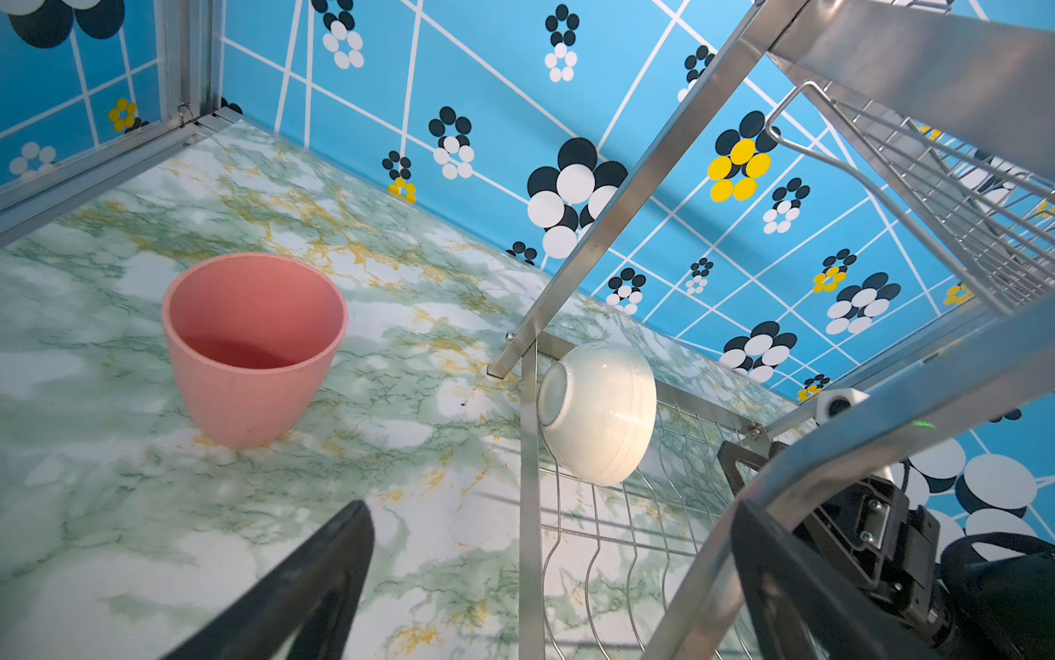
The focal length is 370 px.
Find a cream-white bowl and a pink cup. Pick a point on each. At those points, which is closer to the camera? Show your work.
Cream-white bowl: at (599, 388), depth ≈ 31.2 cm
Pink cup: at (254, 314), depth ≈ 23.9 cm
Compare the depths: 23.9 < 31.2
Closer: pink cup
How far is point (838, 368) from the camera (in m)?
0.849
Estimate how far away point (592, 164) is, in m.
0.535
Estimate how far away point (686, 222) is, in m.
0.603
